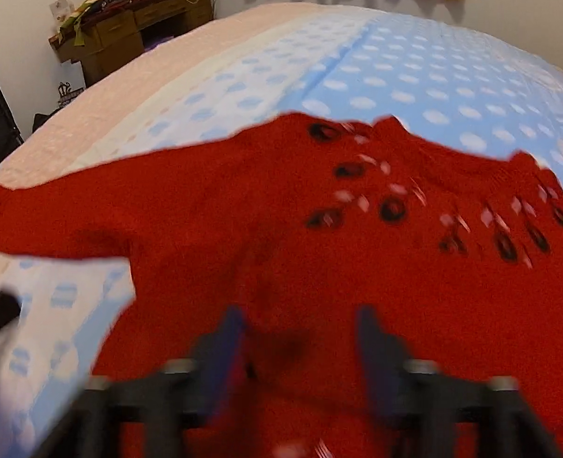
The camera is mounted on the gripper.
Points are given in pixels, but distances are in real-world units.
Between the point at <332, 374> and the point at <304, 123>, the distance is 21.5 cm.
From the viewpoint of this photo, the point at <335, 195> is 21.1 cm away.
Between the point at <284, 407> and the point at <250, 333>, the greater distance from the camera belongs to the point at <250, 333>.
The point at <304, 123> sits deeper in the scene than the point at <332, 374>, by 13.1 cm.
